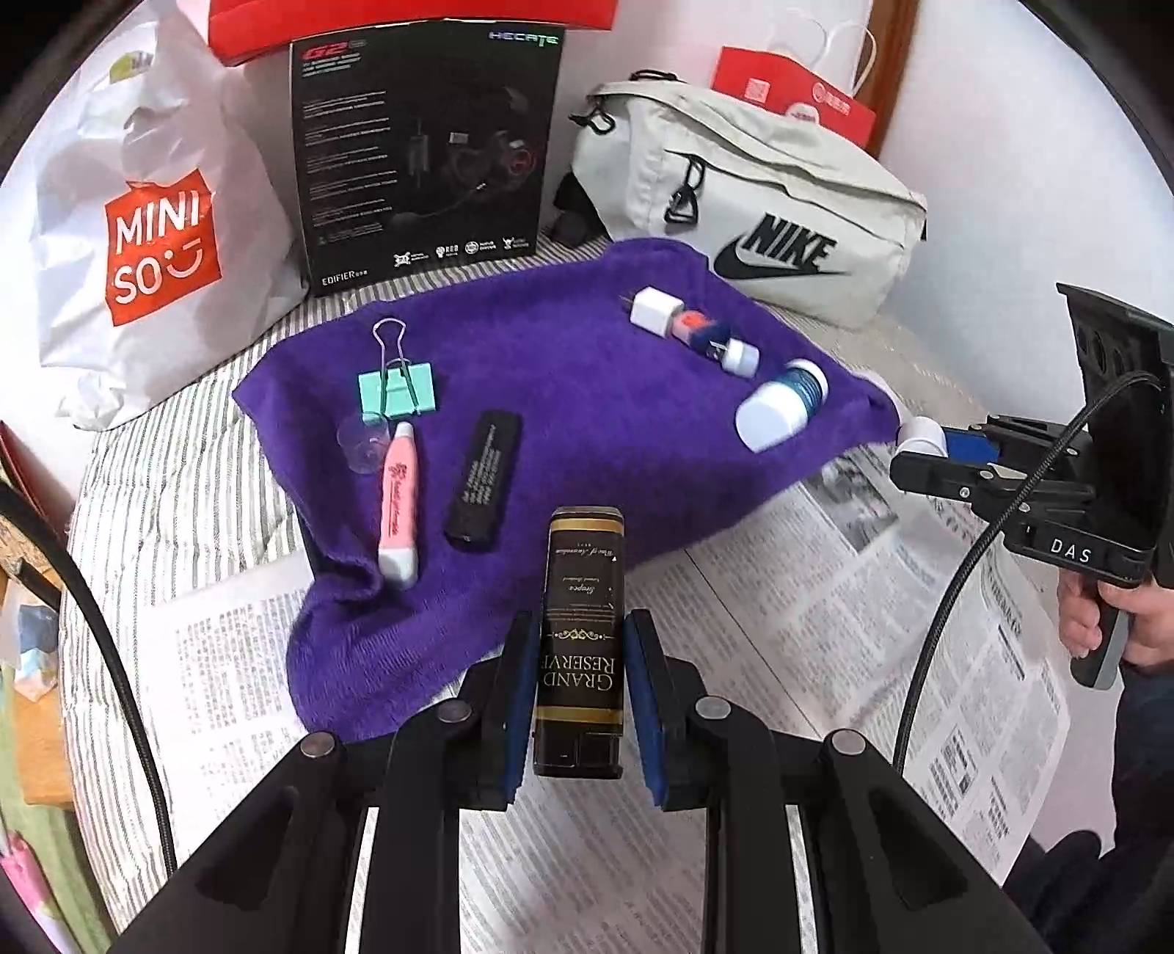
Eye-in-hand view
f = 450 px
<question>To slide the teal binder clip away from the centre of the photo, which side of it should I push, right or left?</question>
<answer>right</answer>
<question>Swinging the camera left or right would put the teal binder clip farther from the centre of view. Which is it?</question>
<answer>right</answer>
